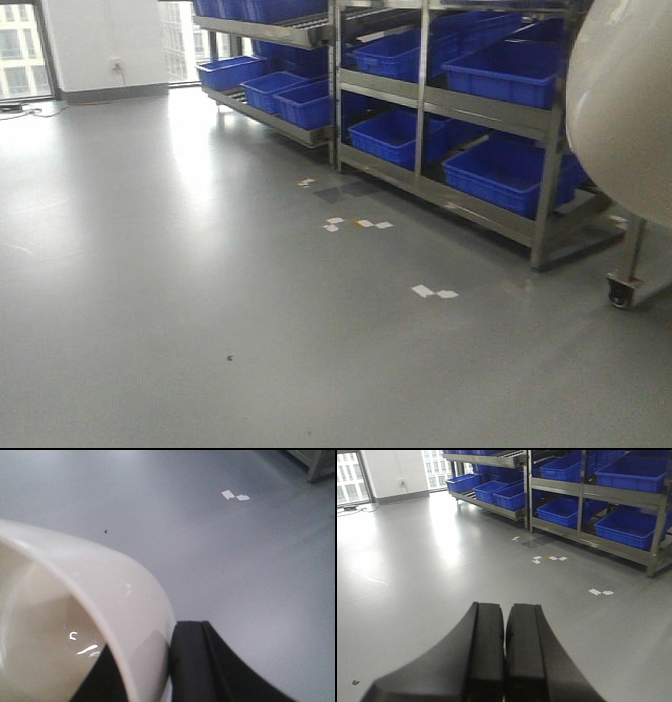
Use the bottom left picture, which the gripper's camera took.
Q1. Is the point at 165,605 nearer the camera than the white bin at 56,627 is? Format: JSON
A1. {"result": true}

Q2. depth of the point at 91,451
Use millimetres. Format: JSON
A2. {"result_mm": 1868}

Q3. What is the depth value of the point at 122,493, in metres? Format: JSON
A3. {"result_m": 1.665}

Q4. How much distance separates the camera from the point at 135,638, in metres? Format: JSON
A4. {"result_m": 0.093}

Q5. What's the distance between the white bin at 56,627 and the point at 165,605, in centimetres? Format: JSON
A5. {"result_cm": 7.4}

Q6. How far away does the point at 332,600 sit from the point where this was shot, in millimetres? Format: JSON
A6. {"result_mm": 1261}

